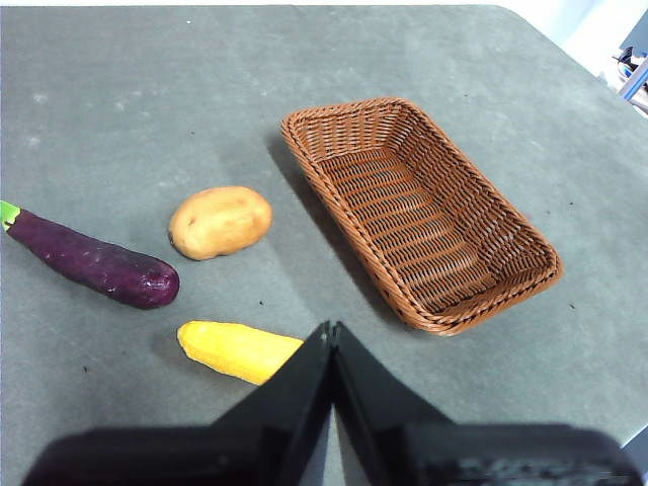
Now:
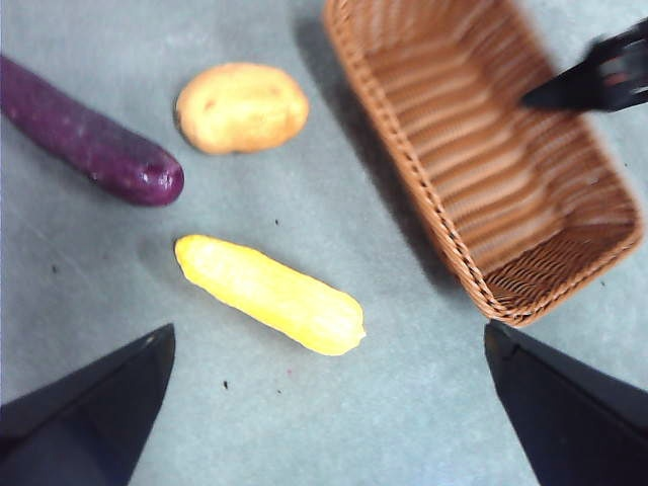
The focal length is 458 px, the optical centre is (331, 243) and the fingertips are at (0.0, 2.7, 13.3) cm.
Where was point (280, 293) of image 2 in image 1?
[264, 352]
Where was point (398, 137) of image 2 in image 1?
[348, 213]
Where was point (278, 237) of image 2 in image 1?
[264, 314]
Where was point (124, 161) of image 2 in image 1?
[130, 274]
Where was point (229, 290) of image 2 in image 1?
[222, 358]
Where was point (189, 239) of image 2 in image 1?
[187, 325]
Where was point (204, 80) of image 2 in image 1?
[186, 205]
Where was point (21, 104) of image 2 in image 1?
[53, 248]
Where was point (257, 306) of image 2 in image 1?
[247, 367]
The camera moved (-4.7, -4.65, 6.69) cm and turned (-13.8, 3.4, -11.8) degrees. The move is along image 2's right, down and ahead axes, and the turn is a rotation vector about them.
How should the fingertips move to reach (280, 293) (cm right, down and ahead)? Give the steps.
Match in image 1: (264, 352)
Lens distortion: small
Without the rotation = (264, 352) rotated by (13.8, -3.4, 11.8) degrees = (229, 223)
Shift in y = 223 - 293 = -70 px
Pixels from centre = 223 - 243 = -20 px
Depth = (focal length · move down - pixels from centre · move ahead) / shift = (458 · (-4.65) - (-20) · 6.69) / (-70) = (-2129.7 - (-133.8)) / (-70) = -1995.9 / (-70) = 28.5 cm
Right of the camera = (x - centre x) · depth / focal length = (280 - 331) · 28.5 / 458 = -3.2 cm
Down from the camera = (y - centre y) · depth / focal length = (293 - 243) · 28.5 / 458 = 3.1 cm
From the fingertips = (right, down, depth) - fingertips = (-3.2, 3.1, 28.5) - (0.0, 2.7, 13.3) = (-3.2, 0.4, 15.2) cm
If I closed now, would that point be between the fingertips? no
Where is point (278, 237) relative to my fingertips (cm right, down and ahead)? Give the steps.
Match in image 1: (264, 314)
Lens distortion: small
Without the rotation = (264, 314) rotated by (13.8, -3.4, 11.8) degrees = (235, 186)
Shift in y = 186 - 237 = -51 px
Pixels from centre = 186 - 243 = -57 px
Depth = (focal length · move down - pixels from centre · move ahead) / shift = (458 · (-4.65) - (-57) · 6.69) / (-51) = (-2129.7 - (-381.33)) / (-51) = -1748.37 / (-51) = 34.3 cm
Right of the camera = (x - centre x) · depth / focal length = (278 - 331) · 34.3 / 458 = -4.0 cm
Down from the camera = (y - centre y) · depth / focal length = (237 - 243) · 34.3 / 458 = -0.4 cm
From the fingertips = (right, down, depth) - fingertips = (-4.0, -0.4, 34.3) - (0.0, 2.7, 13.3) = (-4.0, -3.1, 21.0) cm
If I closed now, would that point be between the fingertips? no
